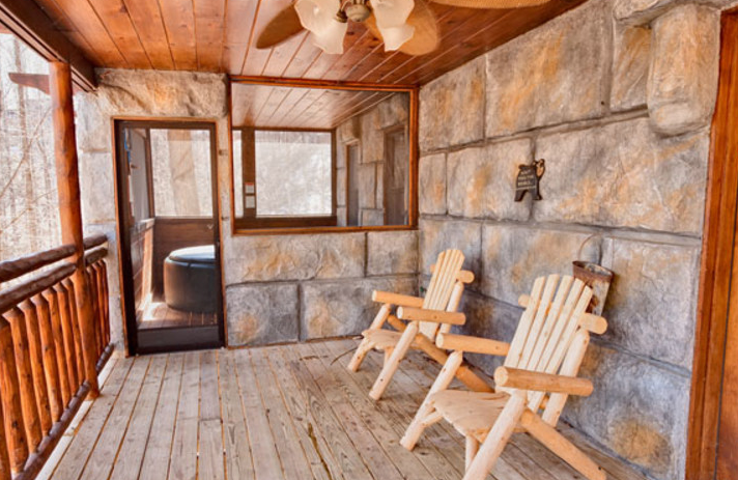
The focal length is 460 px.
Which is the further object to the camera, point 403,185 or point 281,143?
point 281,143

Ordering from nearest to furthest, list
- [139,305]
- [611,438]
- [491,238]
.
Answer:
[611,438]
[491,238]
[139,305]

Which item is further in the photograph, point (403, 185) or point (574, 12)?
point (403, 185)

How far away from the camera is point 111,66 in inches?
126

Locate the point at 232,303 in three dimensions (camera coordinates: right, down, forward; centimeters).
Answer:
(-107, 50, 358)

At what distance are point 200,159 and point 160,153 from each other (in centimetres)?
33

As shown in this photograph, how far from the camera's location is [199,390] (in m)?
2.84

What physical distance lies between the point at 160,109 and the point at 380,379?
2467 millimetres

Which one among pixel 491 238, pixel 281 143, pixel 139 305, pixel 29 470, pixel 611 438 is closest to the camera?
pixel 29 470

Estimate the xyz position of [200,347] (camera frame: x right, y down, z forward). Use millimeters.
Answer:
(-1335, 854, 3599)

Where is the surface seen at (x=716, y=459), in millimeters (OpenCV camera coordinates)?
(1359, 861, 1849)

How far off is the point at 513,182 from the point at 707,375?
1365mm

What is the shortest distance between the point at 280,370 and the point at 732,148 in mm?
2716

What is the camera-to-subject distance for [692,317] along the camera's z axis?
1.79 metres

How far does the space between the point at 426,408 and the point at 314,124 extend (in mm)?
4623

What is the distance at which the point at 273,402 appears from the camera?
2676mm

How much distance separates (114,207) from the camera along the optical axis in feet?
11.0

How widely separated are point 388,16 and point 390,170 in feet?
10.5

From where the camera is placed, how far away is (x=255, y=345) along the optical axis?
3.67 m

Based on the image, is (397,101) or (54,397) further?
(397,101)

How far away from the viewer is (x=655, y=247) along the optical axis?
6.30 ft

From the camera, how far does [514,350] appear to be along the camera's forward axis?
2.26 meters

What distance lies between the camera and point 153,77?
10.8ft
